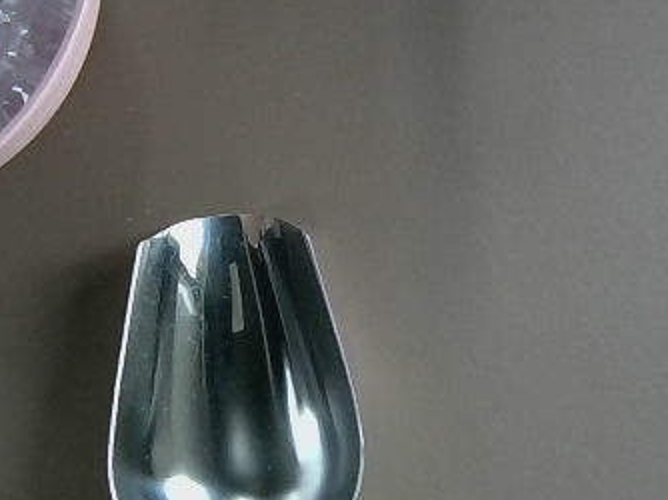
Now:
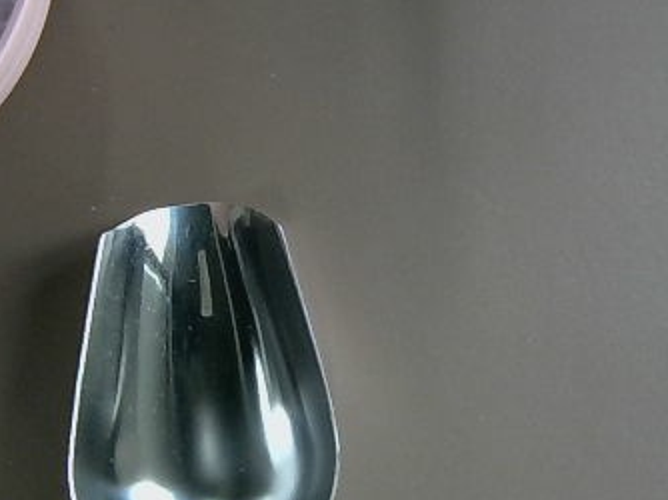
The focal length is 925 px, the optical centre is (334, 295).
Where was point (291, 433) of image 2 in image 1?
[317, 432]
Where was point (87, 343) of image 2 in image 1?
[125, 344]
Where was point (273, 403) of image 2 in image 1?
[300, 403]
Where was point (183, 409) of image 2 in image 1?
[215, 409]
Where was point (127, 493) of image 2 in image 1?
[162, 487]
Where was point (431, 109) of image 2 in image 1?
[448, 125]
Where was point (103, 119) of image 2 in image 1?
[139, 135]
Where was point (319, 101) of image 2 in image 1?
[342, 118]
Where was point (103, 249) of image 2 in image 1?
[140, 256]
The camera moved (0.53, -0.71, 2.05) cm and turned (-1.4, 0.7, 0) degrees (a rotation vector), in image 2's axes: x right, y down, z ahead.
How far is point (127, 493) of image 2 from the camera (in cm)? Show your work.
Match in image 1: (162, 487)
Lens distortion: small
With the camera's turn undone = (162, 487) rotated by (1.4, -0.7, 0) degrees = (151, 464)
Parallax in y = 464 - 493 = -29 px
Pixels from centre = 464 - 295 = 169 px
Depth = (focal length * move down - pixels from centre * move ahead) / parallax = (925 * (-0.71) - 169 * 2.05) / (-29) = (-656.75 - 346.45) / (-29) = -1003.2 / (-29) = 34.6 cm
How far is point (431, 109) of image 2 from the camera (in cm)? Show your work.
Match in image 1: (448, 125)
Lens distortion: small
With the camera's turn undone = (448, 125) rotated by (1.4, -0.7, 0) degrees = (437, 102)
Parallax in y = 102 - 109 = -7 px, too small to triangulate
Depth ≈ 37.4 cm
